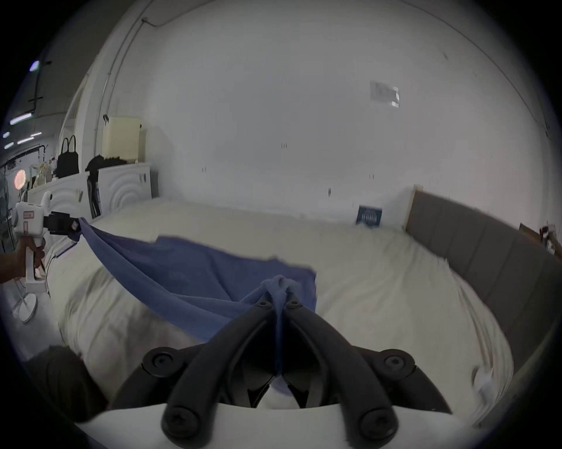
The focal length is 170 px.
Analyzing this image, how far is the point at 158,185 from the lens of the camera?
1381 millimetres

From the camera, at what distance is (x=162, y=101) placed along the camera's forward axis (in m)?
1.09

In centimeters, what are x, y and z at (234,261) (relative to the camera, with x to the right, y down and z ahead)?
(-13.7, 10.9, 46.6)

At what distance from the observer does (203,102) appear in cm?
104.0

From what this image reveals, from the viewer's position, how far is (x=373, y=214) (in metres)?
1.06

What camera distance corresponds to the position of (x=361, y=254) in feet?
2.02

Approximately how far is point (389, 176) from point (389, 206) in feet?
0.69

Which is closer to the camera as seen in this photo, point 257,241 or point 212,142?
point 257,241

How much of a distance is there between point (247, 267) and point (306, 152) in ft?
2.88

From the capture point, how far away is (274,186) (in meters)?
1.15

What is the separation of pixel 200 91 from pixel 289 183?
1.15 metres

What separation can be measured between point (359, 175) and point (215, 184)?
3.519 ft

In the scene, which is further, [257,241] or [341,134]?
[341,134]

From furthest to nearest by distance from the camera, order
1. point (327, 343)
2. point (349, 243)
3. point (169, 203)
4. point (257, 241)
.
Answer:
point (169, 203) → point (349, 243) → point (257, 241) → point (327, 343)

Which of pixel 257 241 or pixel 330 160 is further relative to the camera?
pixel 330 160

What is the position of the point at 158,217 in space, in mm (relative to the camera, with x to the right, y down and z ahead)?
(-715, -43, 798)

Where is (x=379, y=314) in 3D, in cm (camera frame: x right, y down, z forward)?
(24.4, 22.4, 32.8)

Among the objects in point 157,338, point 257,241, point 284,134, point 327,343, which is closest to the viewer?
point 327,343

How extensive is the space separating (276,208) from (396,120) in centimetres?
109.3

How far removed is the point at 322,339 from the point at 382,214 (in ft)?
3.99

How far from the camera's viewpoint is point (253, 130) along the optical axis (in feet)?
3.45

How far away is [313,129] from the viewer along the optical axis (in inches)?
38.28

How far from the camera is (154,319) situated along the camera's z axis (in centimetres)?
24.2
